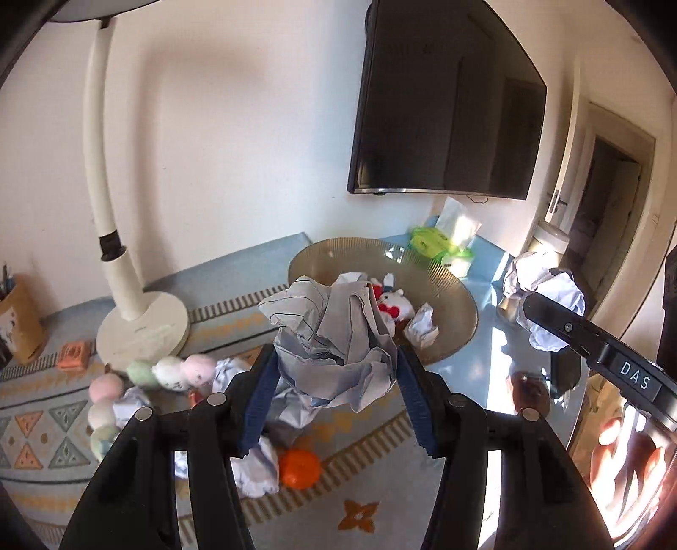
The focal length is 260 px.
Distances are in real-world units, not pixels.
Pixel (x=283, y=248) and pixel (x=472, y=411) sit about 0.442 meters from each other.
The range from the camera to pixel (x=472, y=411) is 0.067 meters.
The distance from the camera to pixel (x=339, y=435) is 0.239 meters.
